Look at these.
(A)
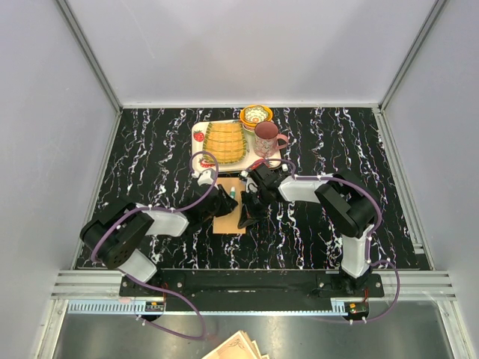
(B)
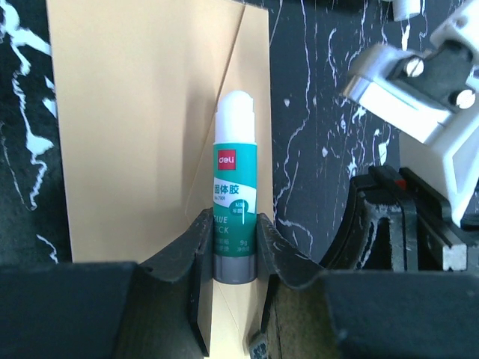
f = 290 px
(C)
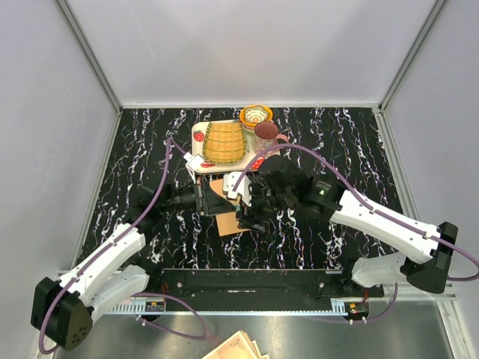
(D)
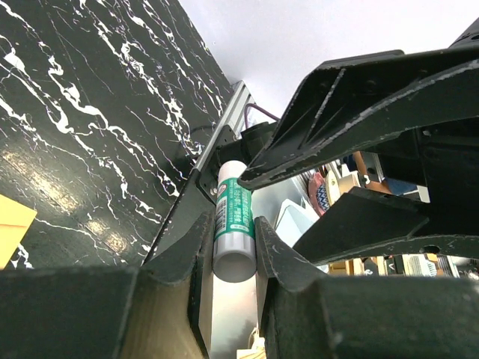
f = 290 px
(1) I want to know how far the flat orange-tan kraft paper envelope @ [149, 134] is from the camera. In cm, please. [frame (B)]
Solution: 13.3 cm.
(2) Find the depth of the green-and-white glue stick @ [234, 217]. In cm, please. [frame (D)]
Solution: 13.5 cm.
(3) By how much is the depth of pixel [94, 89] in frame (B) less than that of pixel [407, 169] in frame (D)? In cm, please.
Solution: 6.9 cm.
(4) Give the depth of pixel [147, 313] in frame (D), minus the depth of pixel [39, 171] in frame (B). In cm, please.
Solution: -6.3 cm.
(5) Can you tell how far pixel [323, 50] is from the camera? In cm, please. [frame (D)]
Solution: 69.4 cm.
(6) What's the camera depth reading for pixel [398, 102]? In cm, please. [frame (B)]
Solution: 11.0 cm.
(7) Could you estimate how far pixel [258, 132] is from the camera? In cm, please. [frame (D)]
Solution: 49.1 cm.
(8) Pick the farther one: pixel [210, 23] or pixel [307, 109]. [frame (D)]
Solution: Pixel [210, 23].
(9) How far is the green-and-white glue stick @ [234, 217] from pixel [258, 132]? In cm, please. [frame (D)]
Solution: 37.1 cm.
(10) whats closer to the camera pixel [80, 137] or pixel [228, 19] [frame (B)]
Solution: Pixel [80, 137].
